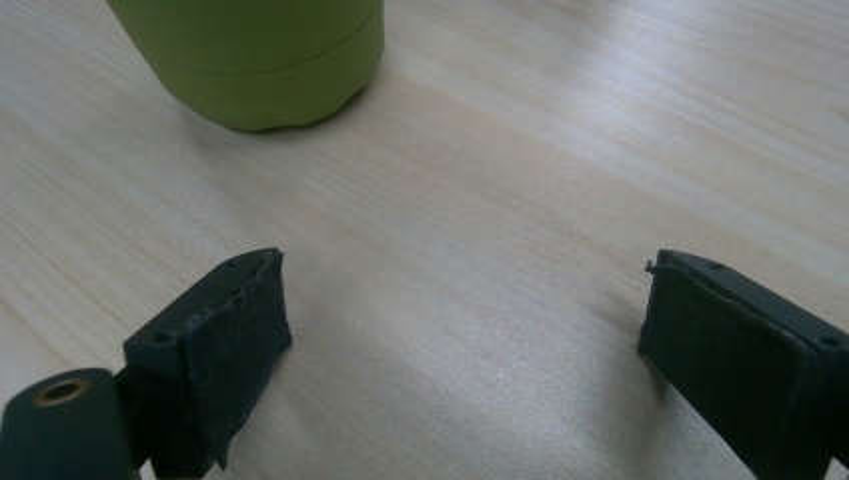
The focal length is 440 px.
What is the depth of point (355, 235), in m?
0.116
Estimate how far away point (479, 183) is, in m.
0.124
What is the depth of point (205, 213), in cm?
11.9
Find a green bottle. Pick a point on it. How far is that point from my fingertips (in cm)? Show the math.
Where the fingertips would meet: at (457, 273), depth ≈ 11.2 cm
Green bottle: at (263, 63), depth ≈ 10.5 cm
Ahead = object depth − fingertip depth = 10.5 − 11.2 = -0.7 cm
Right of the fingertips ≈ -4.8 cm
Down from the fingertips ≈ -5.1 cm
Straight-line distance = √(ahead² + right² + down²) = √((-0.7)² + (-4.8)² + (-5.1)²) = 7.0 cm
